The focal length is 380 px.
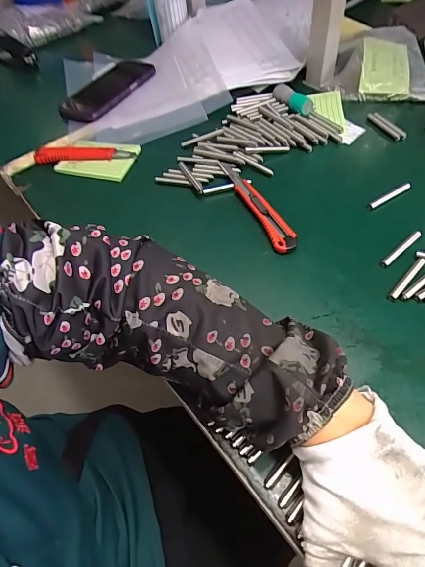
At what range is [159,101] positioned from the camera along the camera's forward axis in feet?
1.894

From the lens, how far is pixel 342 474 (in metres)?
0.226

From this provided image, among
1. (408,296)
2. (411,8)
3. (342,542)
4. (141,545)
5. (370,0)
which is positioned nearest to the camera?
(342,542)

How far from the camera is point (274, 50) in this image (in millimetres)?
586

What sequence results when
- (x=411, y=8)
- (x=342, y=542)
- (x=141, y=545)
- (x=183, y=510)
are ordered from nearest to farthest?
(x=342, y=542)
(x=141, y=545)
(x=183, y=510)
(x=411, y=8)

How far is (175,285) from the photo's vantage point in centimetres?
24.7

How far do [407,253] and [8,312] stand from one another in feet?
1.155

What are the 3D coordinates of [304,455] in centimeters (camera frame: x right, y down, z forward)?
(5.9, 10.9, 24.1)

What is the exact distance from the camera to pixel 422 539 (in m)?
0.217

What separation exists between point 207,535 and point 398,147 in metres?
0.529

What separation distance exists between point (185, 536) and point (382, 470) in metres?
0.306

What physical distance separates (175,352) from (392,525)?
16.2 cm

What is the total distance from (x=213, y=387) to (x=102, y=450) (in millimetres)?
263

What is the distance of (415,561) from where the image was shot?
0.214m

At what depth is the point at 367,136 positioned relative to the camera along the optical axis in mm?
502

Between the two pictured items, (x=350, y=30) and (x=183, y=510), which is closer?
(x=183, y=510)

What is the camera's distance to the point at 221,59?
0.580 metres

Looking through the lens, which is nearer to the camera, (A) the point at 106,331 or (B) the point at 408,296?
(A) the point at 106,331

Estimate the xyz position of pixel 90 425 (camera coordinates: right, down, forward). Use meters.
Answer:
(-0.152, 0.177, 0.472)

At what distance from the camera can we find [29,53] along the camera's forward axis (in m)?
0.702

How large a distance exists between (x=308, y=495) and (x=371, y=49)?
592 millimetres

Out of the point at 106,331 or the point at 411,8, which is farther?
the point at 411,8

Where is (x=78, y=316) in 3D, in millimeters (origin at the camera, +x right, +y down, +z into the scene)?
(-83, 20, 234)
